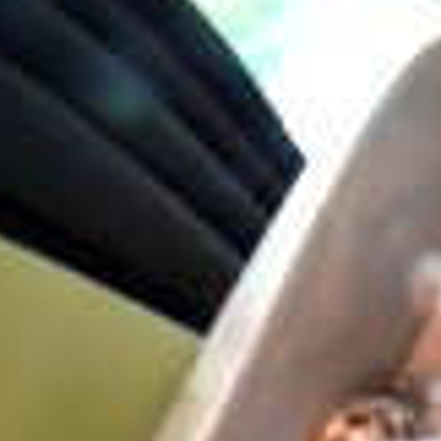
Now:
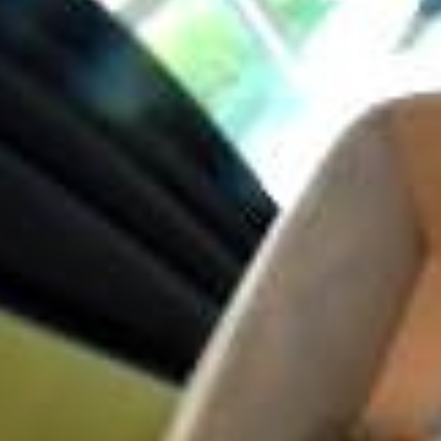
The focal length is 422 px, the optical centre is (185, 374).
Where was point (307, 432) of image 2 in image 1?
[353, 381]
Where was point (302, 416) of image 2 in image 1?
[350, 363]
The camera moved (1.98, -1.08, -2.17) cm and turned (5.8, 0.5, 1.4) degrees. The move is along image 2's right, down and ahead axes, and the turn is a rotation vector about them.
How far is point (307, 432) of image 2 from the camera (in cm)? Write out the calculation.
Same point in image 1: (353, 381)
Lens distortion: too large to triangulate
Estimated depth ≈ 25.7 cm
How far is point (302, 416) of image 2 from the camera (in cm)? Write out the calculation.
Same point in image 1: (350, 363)
Lens distortion: too large to triangulate
Estimated depth ≈ 24.8 cm
